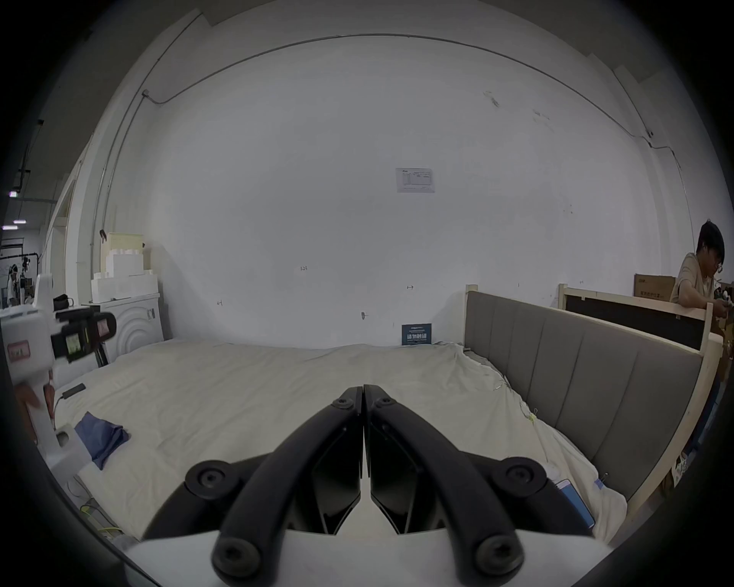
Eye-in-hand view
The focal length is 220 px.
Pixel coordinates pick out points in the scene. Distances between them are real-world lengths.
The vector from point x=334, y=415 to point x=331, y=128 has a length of 1.538m.
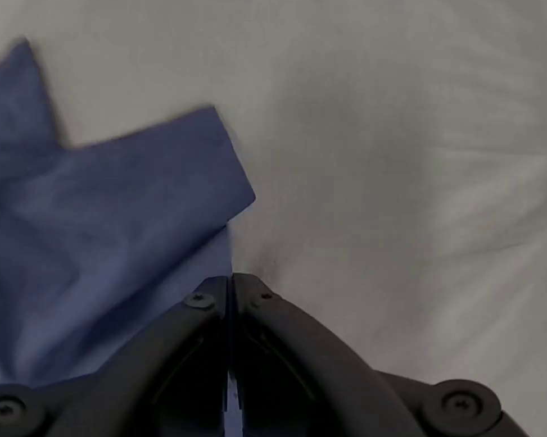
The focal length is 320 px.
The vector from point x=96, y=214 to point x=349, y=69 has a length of 0.175m.
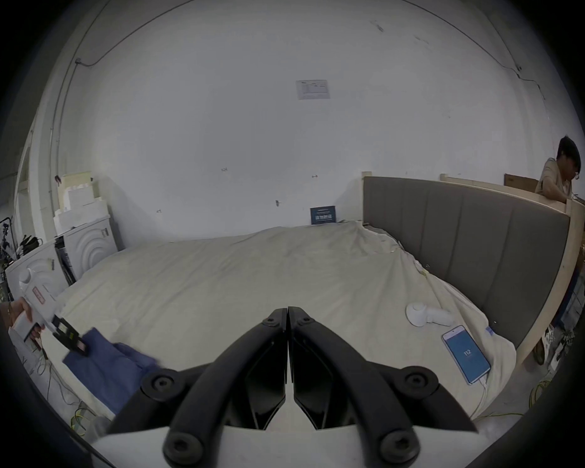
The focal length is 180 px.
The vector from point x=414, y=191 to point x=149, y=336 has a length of 0.998m.
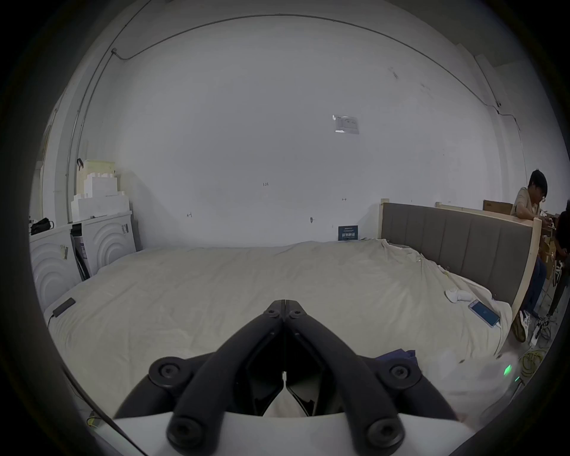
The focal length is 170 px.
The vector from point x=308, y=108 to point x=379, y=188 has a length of 0.890m.
